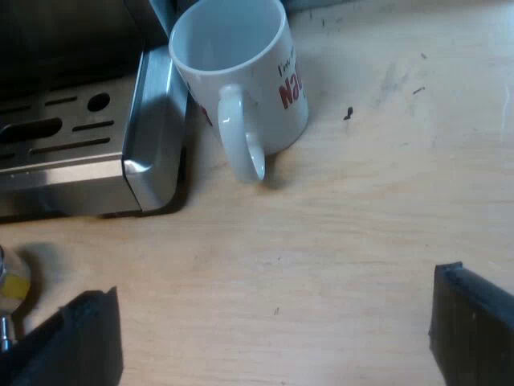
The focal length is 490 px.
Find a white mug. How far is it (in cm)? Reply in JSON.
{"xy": [240, 72], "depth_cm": 30.7}
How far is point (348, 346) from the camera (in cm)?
29.6
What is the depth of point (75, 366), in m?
0.09
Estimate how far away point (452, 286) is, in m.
0.10
